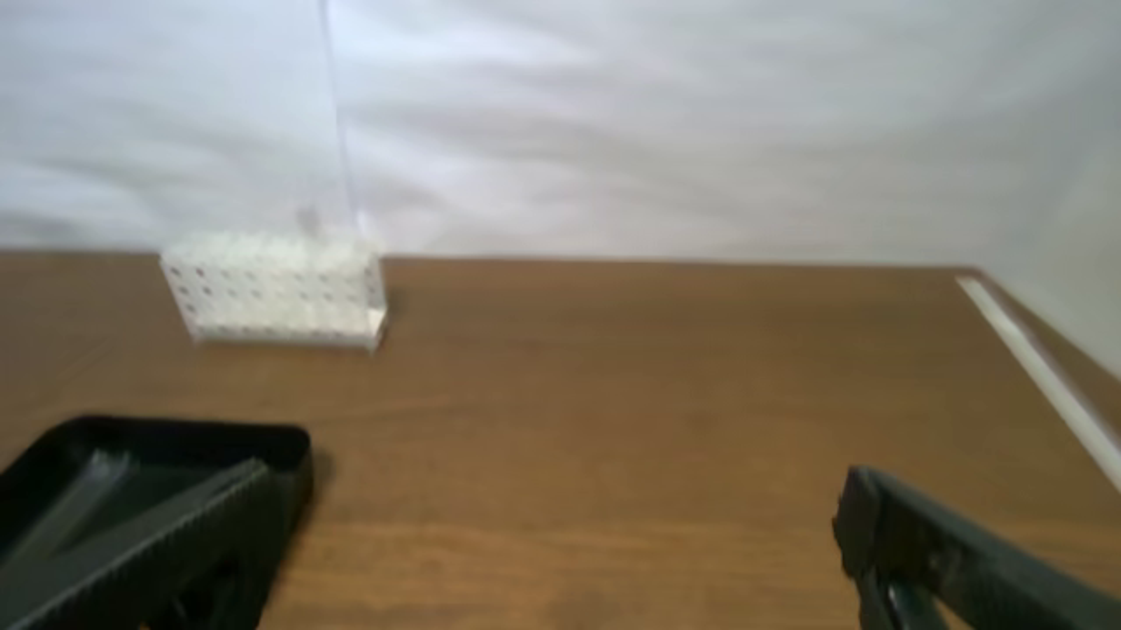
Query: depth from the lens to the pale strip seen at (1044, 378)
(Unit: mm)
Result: 536 millimeters
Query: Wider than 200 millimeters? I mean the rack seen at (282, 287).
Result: no
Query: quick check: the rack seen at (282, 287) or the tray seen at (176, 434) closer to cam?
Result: the tray
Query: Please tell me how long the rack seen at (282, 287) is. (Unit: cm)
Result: 19 centimeters
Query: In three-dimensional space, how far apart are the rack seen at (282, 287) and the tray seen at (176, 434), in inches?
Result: 6 inches
